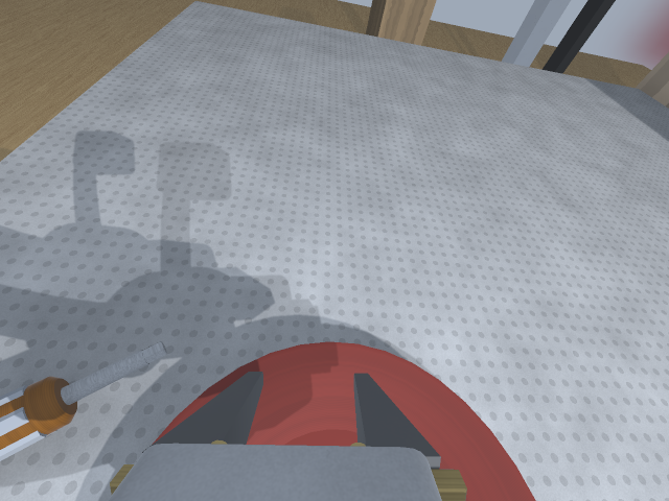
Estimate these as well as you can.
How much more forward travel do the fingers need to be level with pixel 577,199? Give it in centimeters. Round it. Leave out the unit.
26
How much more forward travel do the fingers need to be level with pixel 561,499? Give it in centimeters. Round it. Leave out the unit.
2
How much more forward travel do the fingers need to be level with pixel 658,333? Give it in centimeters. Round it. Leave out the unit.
12
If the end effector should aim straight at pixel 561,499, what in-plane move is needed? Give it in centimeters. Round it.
14 right / 9 down
